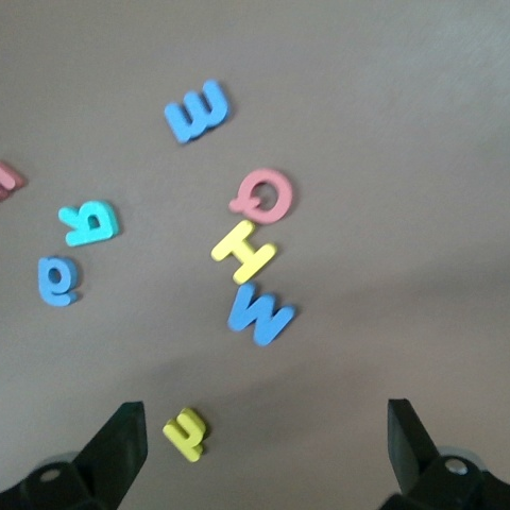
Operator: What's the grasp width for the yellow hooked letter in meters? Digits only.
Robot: 0.026
